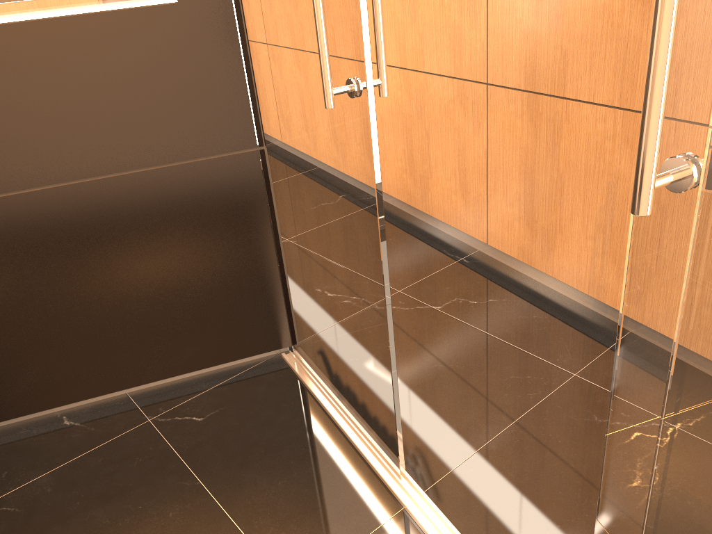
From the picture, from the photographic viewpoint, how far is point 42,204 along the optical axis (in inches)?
83.3

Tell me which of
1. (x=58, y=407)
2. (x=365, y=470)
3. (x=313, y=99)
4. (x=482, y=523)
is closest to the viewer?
(x=313, y=99)

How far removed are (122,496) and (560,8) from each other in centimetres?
238

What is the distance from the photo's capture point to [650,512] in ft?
3.19

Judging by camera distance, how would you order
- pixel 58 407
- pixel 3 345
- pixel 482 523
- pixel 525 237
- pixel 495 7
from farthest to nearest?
1. pixel 525 237
2. pixel 495 7
3. pixel 58 407
4. pixel 3 345
5. pixel 482 523

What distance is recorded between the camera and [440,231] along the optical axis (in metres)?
3.70

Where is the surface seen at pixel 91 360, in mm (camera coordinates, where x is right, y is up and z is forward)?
(-1033, -365, 2407)

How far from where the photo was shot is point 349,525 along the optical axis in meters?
1.87

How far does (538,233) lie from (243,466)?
5.50ft

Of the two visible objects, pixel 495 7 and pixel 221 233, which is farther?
pixel 495 7

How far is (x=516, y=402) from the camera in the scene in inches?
90.0

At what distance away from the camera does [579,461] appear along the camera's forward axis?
2.01m

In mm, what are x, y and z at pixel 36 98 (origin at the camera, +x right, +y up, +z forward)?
(-1026, 541, 1980)

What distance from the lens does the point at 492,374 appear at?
8.04 ft

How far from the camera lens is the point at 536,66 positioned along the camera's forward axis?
8.46 feet

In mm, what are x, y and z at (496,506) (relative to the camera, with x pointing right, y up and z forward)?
(427, -730, 1880)

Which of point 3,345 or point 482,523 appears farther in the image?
point 3,345

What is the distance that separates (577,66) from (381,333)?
4.57 feet

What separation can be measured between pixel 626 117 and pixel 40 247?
2.16 meters

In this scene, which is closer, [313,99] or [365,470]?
[313,99]

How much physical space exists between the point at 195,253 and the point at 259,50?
81 cm

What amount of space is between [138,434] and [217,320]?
52cm

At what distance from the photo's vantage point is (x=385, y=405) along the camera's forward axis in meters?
1.91
